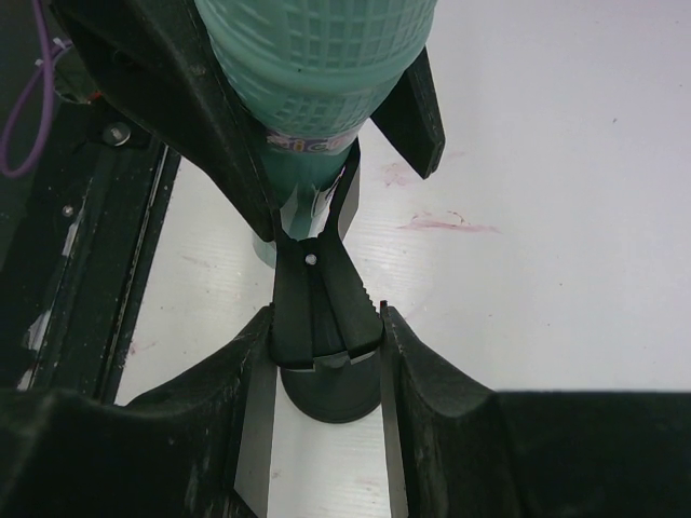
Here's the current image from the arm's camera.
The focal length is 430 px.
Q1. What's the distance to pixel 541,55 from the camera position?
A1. Approximately 0.536 m

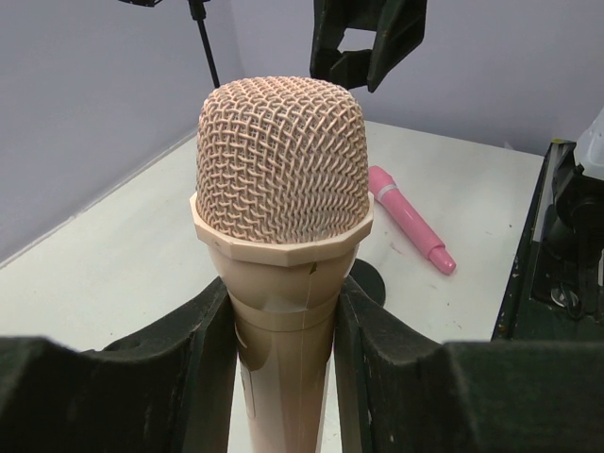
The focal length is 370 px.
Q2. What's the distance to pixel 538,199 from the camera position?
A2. Approximately 0.603 m

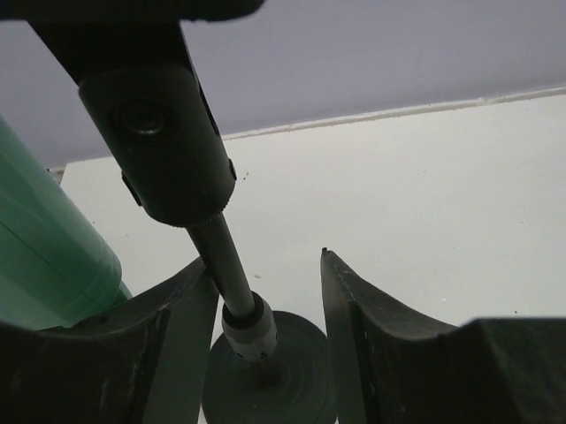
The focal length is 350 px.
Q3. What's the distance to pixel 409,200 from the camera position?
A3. Approximately 0.373 m

